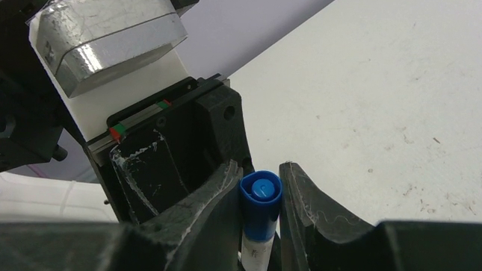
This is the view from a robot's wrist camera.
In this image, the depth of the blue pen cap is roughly 12.6 centimeters.
